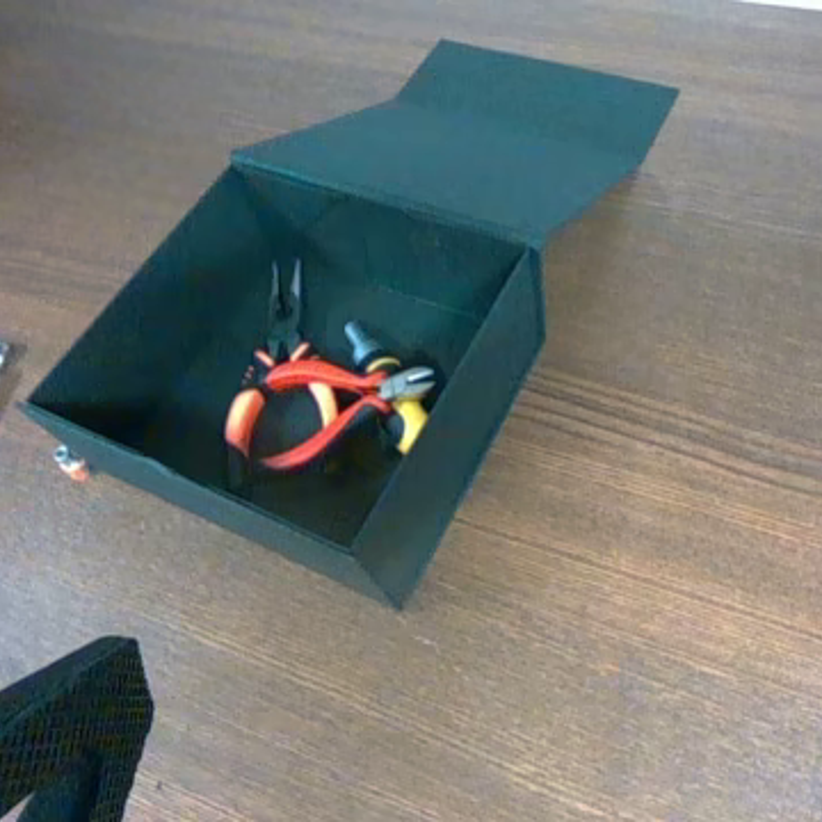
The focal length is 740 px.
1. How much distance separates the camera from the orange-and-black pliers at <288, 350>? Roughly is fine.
The depth is 45 cm.
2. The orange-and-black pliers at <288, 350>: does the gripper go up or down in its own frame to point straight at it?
Move the gripper down.
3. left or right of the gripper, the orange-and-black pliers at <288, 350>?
Hmm, left.
